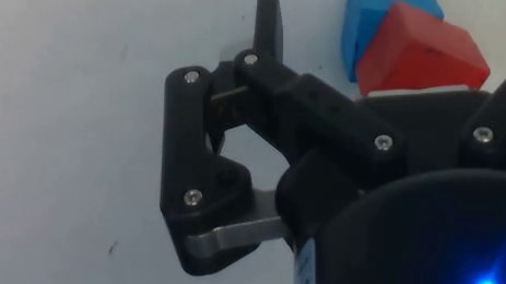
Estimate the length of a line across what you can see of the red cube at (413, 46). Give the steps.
Physical size ≈ 5.9 cm
Opposite edges: (367, 49), (475, 43)
Size in the image = √((475 - 367)² + (49 - 43)²) = 108 px
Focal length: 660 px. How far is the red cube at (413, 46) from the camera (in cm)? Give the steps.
Distance = focal length × physical size / size in the image = 660 × 5.9 / 108 = 36.1 cm
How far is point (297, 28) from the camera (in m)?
0.432
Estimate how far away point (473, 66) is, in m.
0.334
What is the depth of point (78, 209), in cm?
49.7
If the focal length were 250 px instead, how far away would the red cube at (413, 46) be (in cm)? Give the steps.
Distance = focal length × physical size / size in the image = 250 × 5.9 / 108 = 13.7 cm
